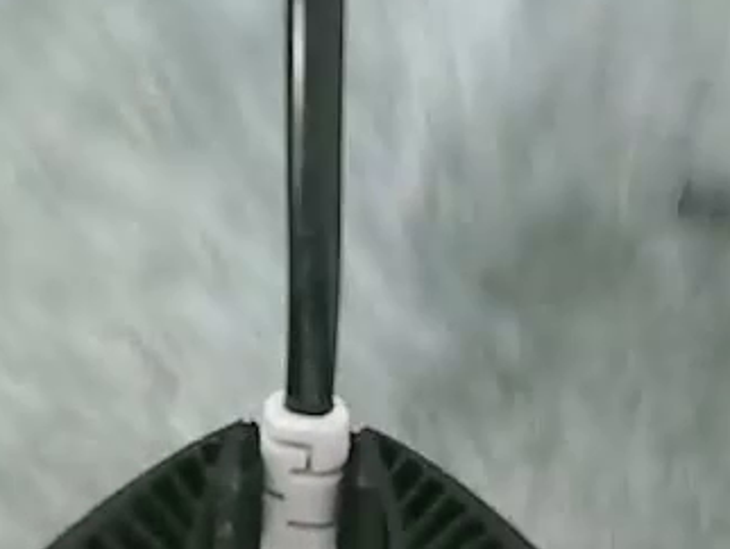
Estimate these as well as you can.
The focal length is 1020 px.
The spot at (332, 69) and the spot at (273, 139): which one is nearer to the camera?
spot at (332, 69)

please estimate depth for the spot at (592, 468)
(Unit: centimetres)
19.1

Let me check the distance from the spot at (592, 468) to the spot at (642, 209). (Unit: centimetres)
4.9

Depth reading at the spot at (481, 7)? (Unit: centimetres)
17.4

